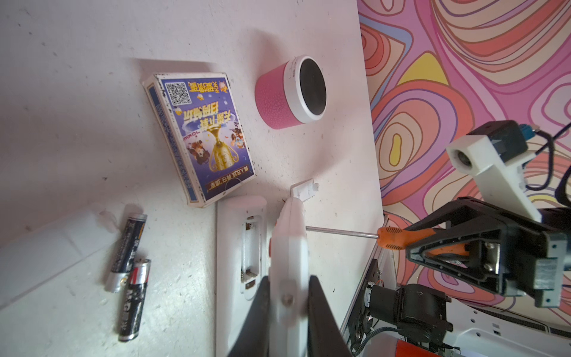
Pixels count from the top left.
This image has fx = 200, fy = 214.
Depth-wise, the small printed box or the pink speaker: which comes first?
The small printed box

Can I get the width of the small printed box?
About 2 inches

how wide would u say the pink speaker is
About 3 inches

